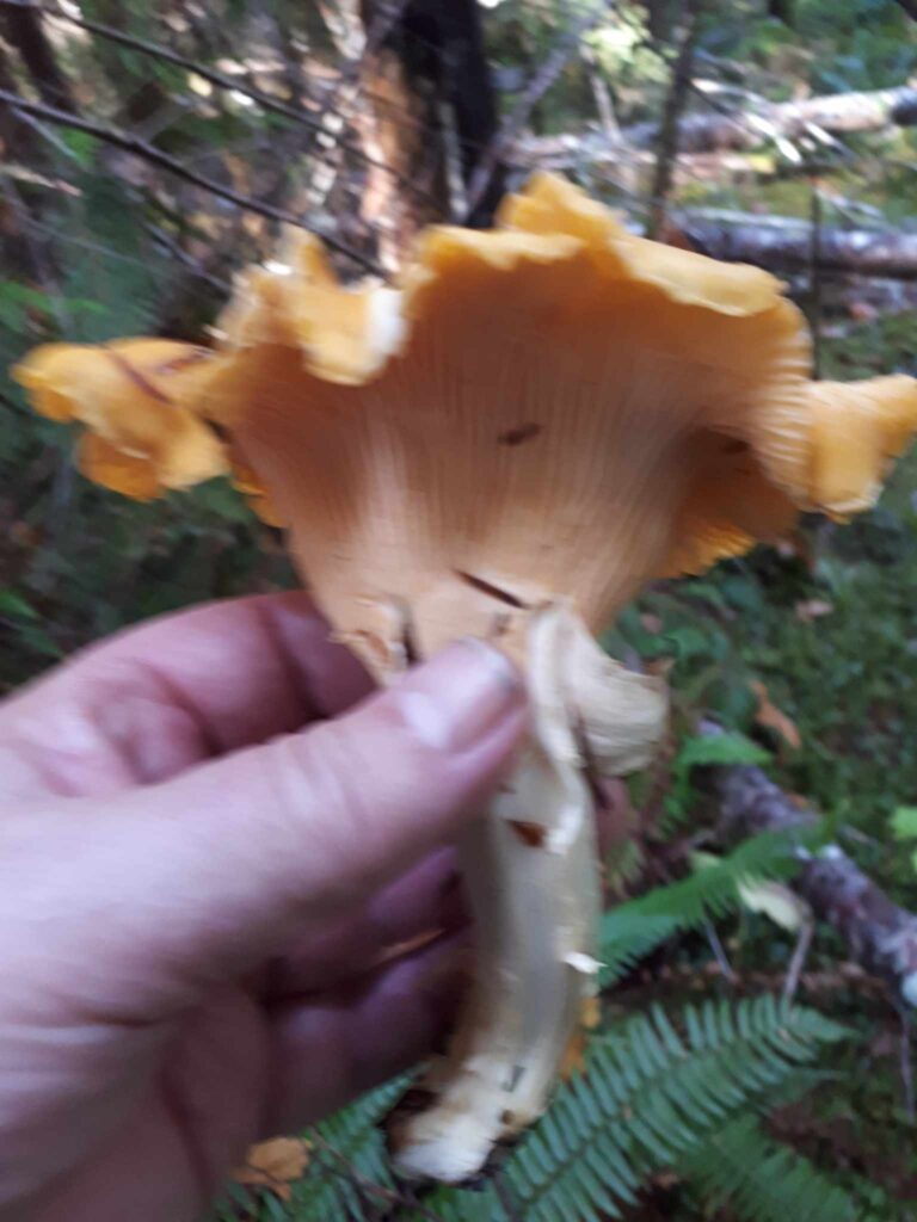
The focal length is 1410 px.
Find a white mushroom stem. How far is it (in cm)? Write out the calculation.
Pixel: (529, 908)
Edges: (461, 1182), (598, 649)
Size in pixels = √((598 - 461)² + (1182 - 649)²) = 550 px
Actual size ≈ 8.2 cm
Distance = focal length × actual size / size in pixels = 1410 × 8.2 / 550 = 21.0 cm
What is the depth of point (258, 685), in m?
0.259
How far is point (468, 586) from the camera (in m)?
0.208
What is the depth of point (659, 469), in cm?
20.9
